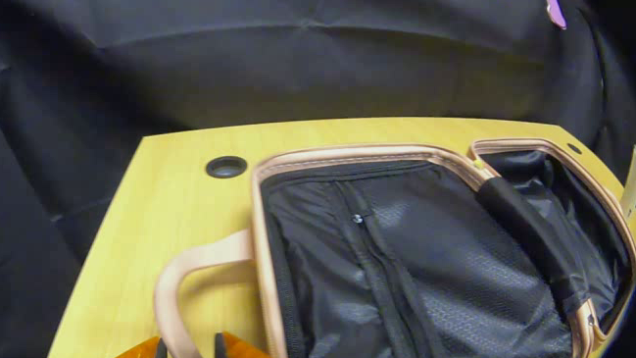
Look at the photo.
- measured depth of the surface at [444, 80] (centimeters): 51.8
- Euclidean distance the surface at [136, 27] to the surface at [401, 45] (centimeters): 39.3
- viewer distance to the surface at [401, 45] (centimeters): 45.7
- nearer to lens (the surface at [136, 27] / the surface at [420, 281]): surface at [420, 281]
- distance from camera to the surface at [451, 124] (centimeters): 55.0
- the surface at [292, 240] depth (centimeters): 20.7
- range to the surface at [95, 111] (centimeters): 35.8
